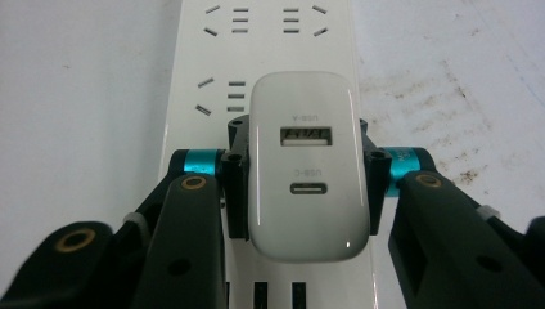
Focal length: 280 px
The depth of pixel (397, 295) is 128 mm.
From the lens, pixel (311, 157) is about 84 mm away.
The camera sees pixel (373, 37) at a depth of 170 mm.
The depth at pixel (143, 234) is 70 mm.
Pixel (54, 170) lies at roughly 146 mm from the camera.
From the camera's viewpoint, the closer of pixel (97, 112) and pixel (282, 67) is pixel (282, 67).
